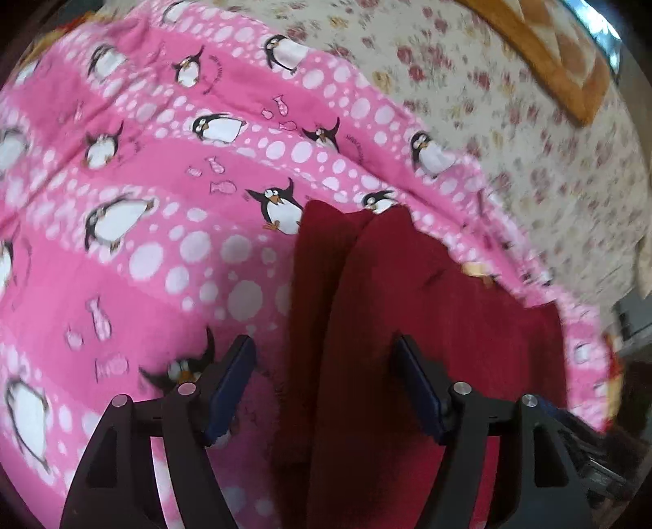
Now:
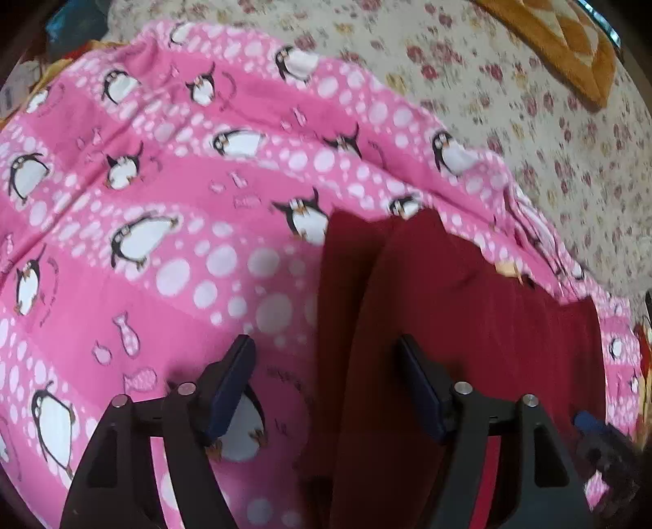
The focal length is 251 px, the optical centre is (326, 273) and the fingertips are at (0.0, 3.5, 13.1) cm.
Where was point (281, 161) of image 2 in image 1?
[259, 150]
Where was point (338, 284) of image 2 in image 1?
[308, 275]
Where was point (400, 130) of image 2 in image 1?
[380, 127]
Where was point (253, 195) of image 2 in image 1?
[229, 182]
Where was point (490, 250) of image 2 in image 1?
[458, 250]
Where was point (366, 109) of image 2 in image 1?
[348, 104]
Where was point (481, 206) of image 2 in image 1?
[454, 208]
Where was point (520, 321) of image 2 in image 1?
[484, 321]
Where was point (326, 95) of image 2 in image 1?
[311, 87]
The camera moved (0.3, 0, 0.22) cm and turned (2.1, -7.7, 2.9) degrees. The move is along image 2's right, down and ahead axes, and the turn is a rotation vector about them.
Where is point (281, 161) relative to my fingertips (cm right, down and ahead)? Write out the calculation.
Same point in image 1: (259, 150)
Lens distortion: too large to triangulate
Estimated depth: about 22.1 cm
Right of the camera: about -4.3 cm
Down from the camera: about -10.7 cm
From the fingertips = (right, down, depth) - fingertips = (-4.3, -10.7, 22.1) - (0.0, 3.5, 13.1) = (-4.3, -14.2, 9.0) cm
Is that point where the fingertips would close? no
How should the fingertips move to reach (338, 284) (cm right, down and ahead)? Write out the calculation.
Same point in image 1: (308, 275)
Lens distortion: small
Without the rotation = (308, 275) rotated by (-2.1, 7.7, -2.9) degrees = (342, 284)
Shift in x = 342 - 338 = 4 px, too small to triangulate
Estimated depth: about 13.8 cm
Right of the camera = (x - centre x) * depth / focal length = (338 - 326) * 13.8 / 251 = 0.7 cm
Down from the camera = (y - centre y) * depth / focal length = (284 - 273) * 13.8 / 251 = 0.6 cm
From the fingertips = (right, down, depth) - fingertips = (0.7, 0.6, 13.8) - (0.0, 3.5, 13.1) = (0.7, -2.9, 0.7) cm
Is that point where the fingertips would close? no
